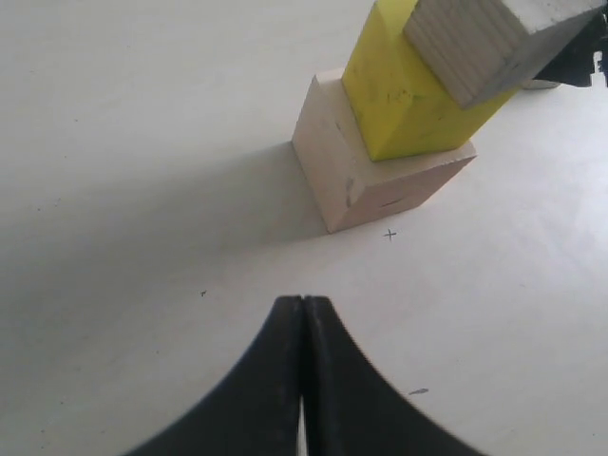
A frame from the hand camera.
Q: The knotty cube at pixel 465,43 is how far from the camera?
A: Close to 19.5 centimeters.
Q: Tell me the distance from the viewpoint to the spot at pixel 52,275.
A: That's 28.3 centimeters.
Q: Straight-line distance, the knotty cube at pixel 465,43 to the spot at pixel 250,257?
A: 18.6 centimeters or so.
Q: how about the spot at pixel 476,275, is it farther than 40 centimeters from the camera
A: no
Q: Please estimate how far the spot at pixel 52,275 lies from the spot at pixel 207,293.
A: Just about 9.1 centimeters.
